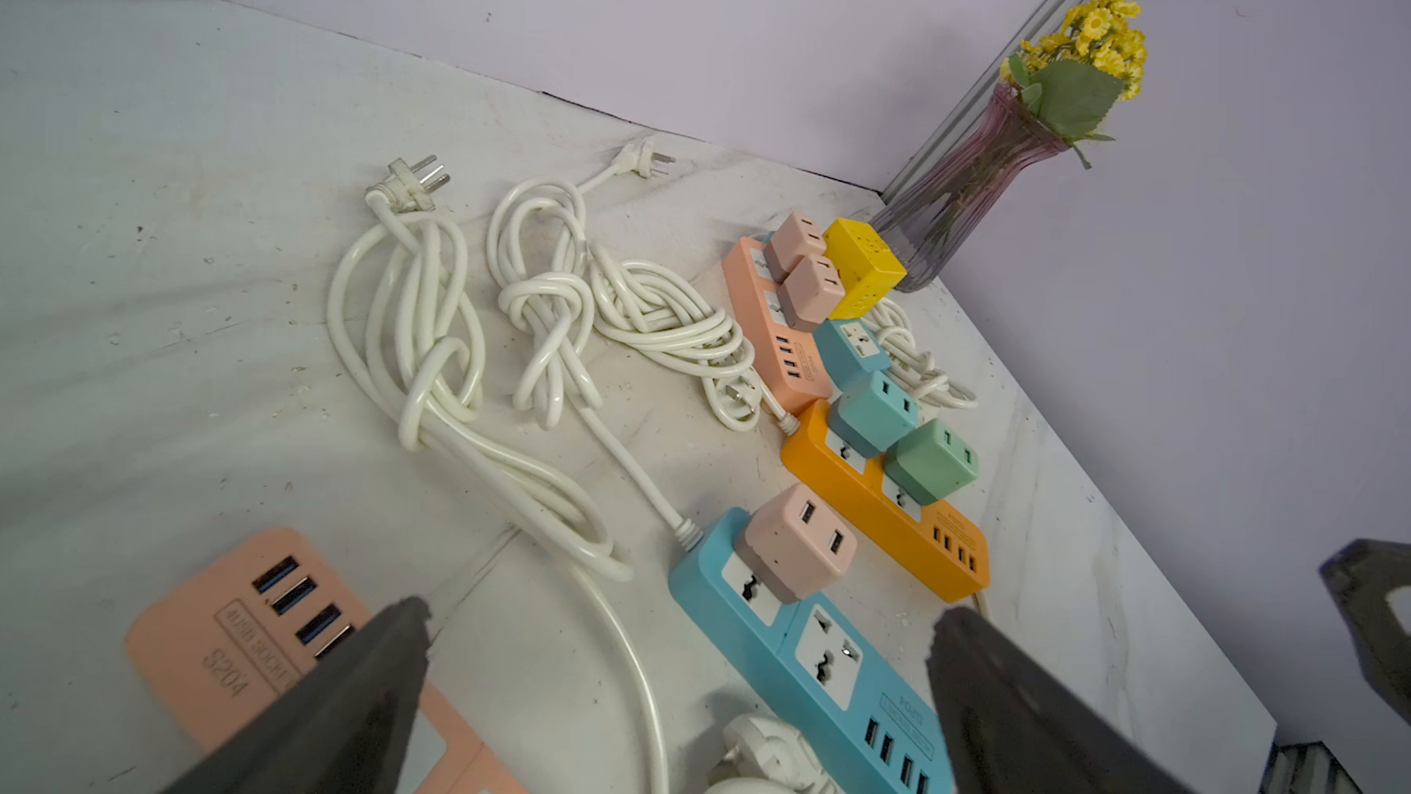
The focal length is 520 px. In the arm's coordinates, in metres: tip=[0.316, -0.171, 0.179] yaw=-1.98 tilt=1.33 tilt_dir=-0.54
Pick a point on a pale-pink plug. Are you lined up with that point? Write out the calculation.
Pale-pink plug: at (796, 543)
Spot straight below the gripper: (499, 780)
Offset right in the image ≈ 0.114 m
Offset up in the image ≈ 0.090 m
Image right, in the arm's axes = (cos(yaw), sin(yaw)) = (cos(-1.98), sin(-1.98)) = (-0.398, -0.917)
Image up, in the arm's axes = (-sin(yaw), cos(yaw)) = (0.917, -0.398)
Move = offset right × image right + offset up × image up = 0.114 × (-0.398, -0.917) + 0.090 × (0.917, -0.398) = (0.037, -0.140) m
Goal = tip + move = (0.316, -0.171) + (0.037, -0.140) = (0.353, -0.311) m
Distance to move = √(0.037² + (-0.140)²) = 0.145 m
Lined up (within 0.02 m)? 0.145 ≥ 0.02, so no
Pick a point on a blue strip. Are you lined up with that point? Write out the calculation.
Blue strip: at (807, 654)
Spot straight below the gripper: (499, 780)
Offset right in the image ≈ 0.139 m
Offset up in the image ≈ 0.057 m
Image right, in the arm's axes = (cos(yaw), sin(yaw)) = (cos(-1.98), sin(-1.98)) = (-0.398, -0.917)
Image up, in the arm's axes = (-sin(yaw), cos(yaw)) = (0.917, -0.398)
Move = offset right × image right + offset up × image up = 0.139 × (-0.398, -0.917) + 0.057 × (0.917, -0.398) = (-0.003, -0.150) m
Goal = tip + move = (0.316, -0.171) + (-0.003, -0.150) = (0.313, -0.321) m
Distance to move = √((-0.003)² + (-0.150)²) = 0.150 m
Lined up (within 0.02 m)? 0.150 ≥ 0.02, so no
